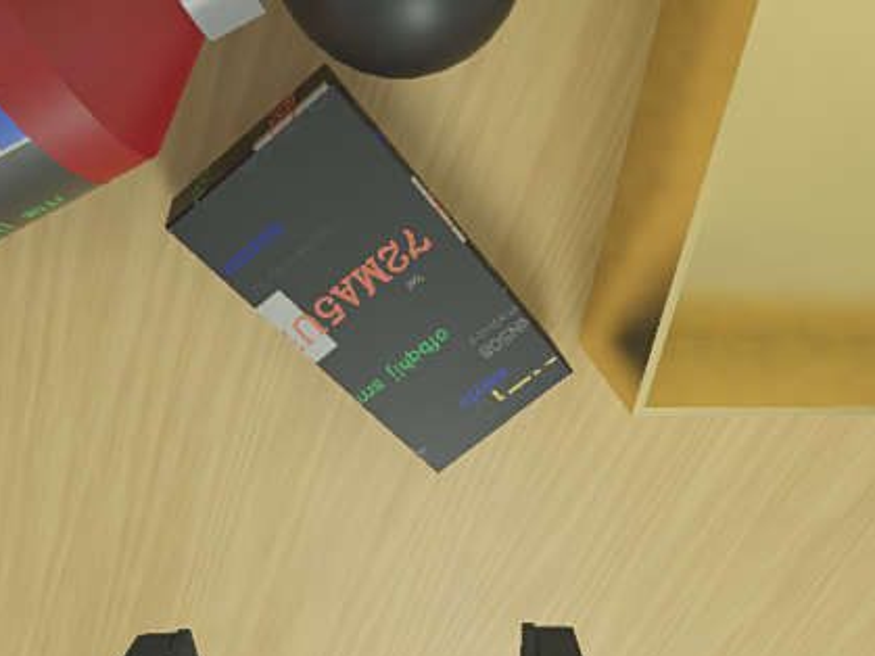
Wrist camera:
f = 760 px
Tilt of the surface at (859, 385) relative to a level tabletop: 90 deg
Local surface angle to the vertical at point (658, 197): 0 deg
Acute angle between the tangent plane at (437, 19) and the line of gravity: 60 deg
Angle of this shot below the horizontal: 60 deg
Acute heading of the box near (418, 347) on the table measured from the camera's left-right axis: 52 deg
